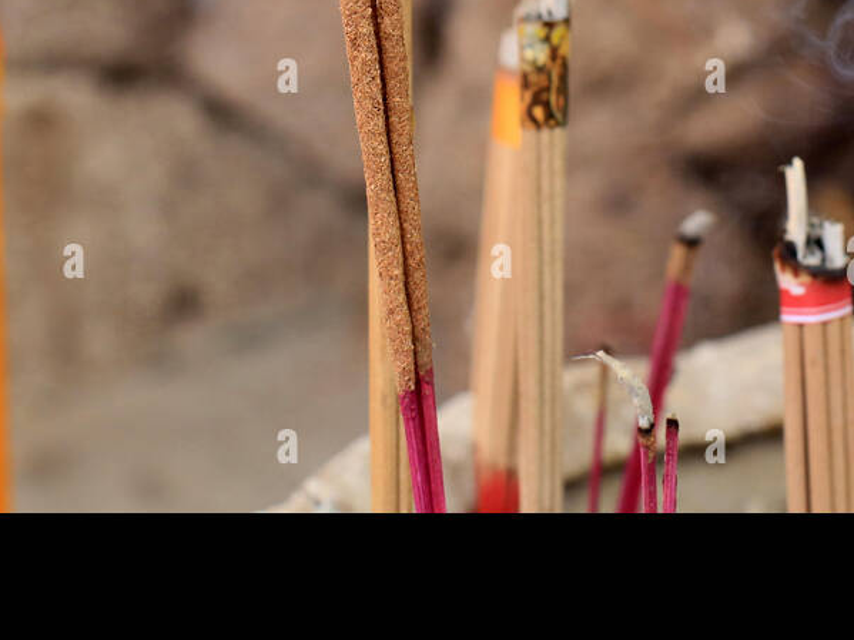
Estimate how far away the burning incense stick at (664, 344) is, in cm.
101.0
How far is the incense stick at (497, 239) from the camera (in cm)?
100.5
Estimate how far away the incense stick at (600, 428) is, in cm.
103.4
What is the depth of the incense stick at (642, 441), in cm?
92.0
